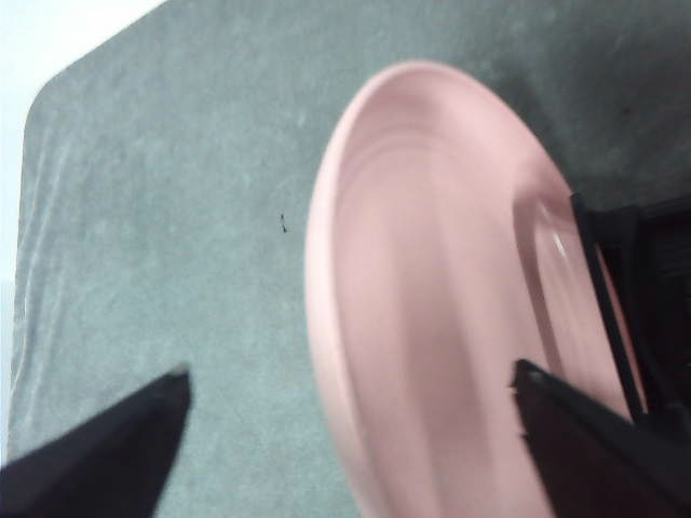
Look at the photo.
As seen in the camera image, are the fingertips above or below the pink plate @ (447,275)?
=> below
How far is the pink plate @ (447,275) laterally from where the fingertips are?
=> 0.037 metres to the right
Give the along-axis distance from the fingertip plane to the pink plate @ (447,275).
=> about 0.078 metres
